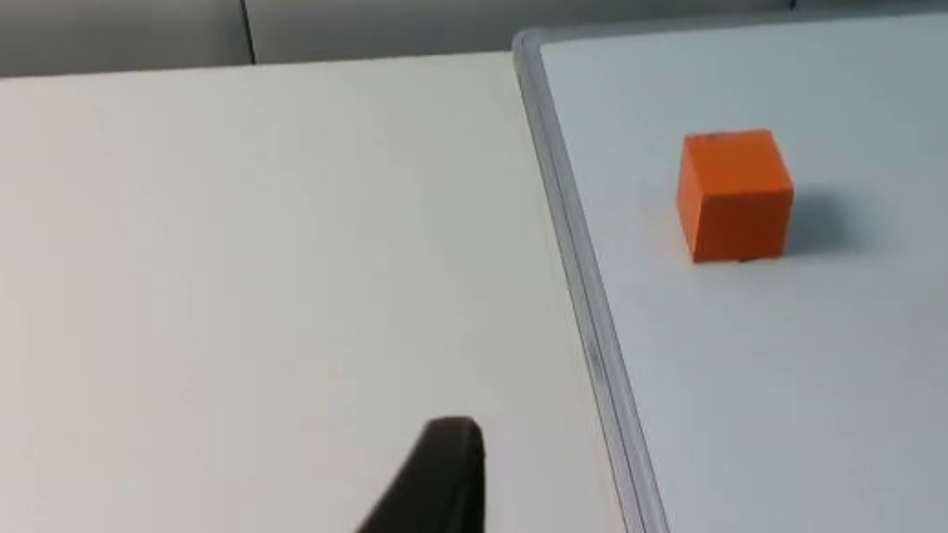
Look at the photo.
Does the orange cube near <734, 176> measure less than 0.028 m in width?
Options: Yes | No
No
Which way sideways should the whiteboard near <831, 414> move so that it sits halfway across the photo horizontally?
Options: right | left
left
Take the orange cube near <734, 176> as the reference point: in the frame, is the whiteboard near <831, 414> up or down from it?
Options: down | up
down
answer left or right: which way must the orange cube near <734, 176> move to be horizontally centred in the image?
Options: left | right
left
